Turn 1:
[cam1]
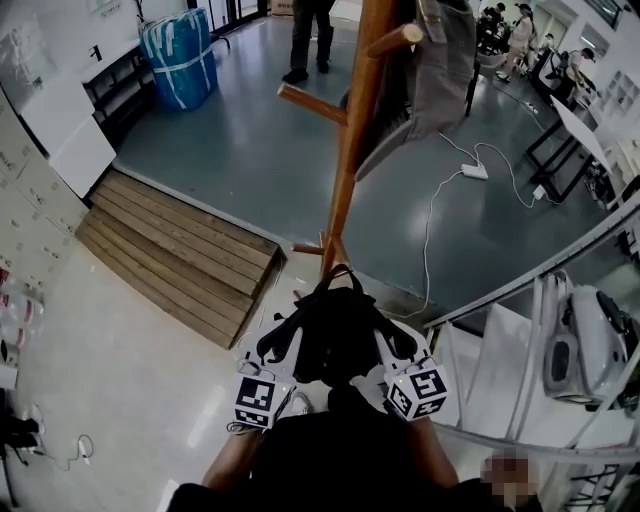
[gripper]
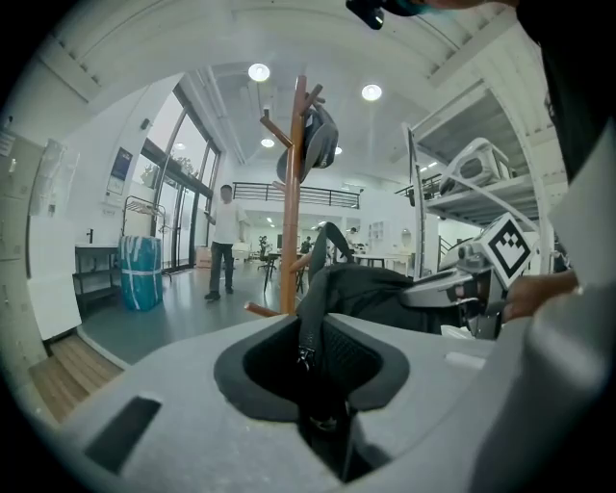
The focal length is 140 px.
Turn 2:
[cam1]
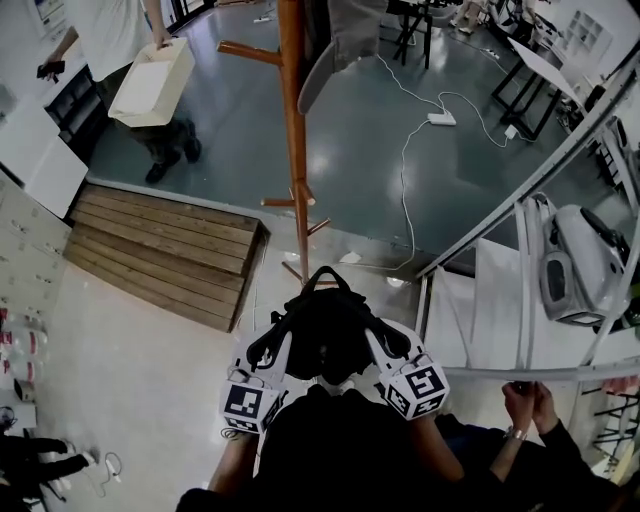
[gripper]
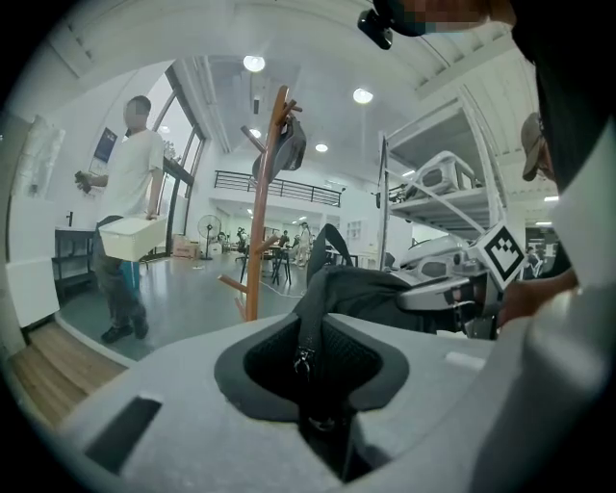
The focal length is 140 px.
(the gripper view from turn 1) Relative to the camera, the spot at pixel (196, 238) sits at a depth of 13.5 ft.
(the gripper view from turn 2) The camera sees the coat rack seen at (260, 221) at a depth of 1.2 ft.
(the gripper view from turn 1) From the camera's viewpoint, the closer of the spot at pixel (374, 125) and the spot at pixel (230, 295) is the spot at pixel (230, 295).
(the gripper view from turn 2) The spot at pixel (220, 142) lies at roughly 16.1 ft from the camera.
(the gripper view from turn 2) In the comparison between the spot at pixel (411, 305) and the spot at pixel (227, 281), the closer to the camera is the spot at pixel (411, 305).
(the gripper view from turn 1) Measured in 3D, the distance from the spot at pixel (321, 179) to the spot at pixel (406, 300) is 22.1 ft.
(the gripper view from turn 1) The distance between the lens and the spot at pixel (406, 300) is 0.5 ft.
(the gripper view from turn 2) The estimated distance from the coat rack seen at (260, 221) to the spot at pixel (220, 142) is 23.6 ft.
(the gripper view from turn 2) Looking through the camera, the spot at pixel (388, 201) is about 2.7 ft away.
